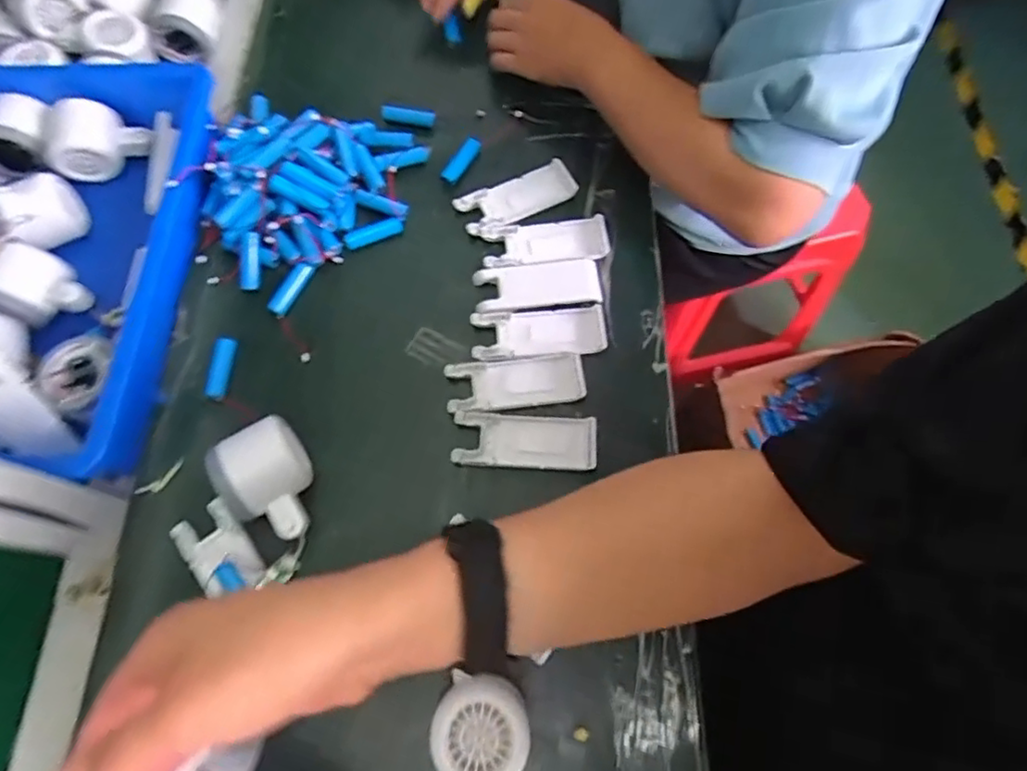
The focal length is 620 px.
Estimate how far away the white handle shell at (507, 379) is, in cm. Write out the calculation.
Edges: (448, 403), (586, 391)
True span ~ 10.8 cm
Span in pixels = sqrt((586 - 448)**2 + (403 - 391)**2) = 139 px
Depth = focal length * true span / span in pixels = 620 * 10.8 / 139 = 48.2 cm
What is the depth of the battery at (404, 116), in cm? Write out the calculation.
Edges: (380, 112), (435, 122)
True span ~ 5.3 cm
Span in pixels = sqrt((435 - 380)**2 + (122 - 112)**2) = 56 px
Depth = focal length * true span / span in pixels = 620 * 5.3 / 56 = 58.7 cm
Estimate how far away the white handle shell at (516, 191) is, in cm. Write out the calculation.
Edges: (458, 212), (567, 168)
True span ~ 10.4 cm
Span in pixels = sqrt((567 - 458)**2 + (212 - 168)**2) = 118 px
Depth = focal length * true span / span in pixels = 620 * 10.4 / 118 = 54.6 cm
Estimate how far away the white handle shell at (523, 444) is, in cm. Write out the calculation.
Edges: (452, 450), (596, 458)
True span ~ 10.8 cm
Span in pixels = sqrt((596 - 452)**2 + (458 - 450)**2) = 144 px
Depth = focal length * true span / span in pixels = 620 * 10.8 / 144 = 46.5 cm
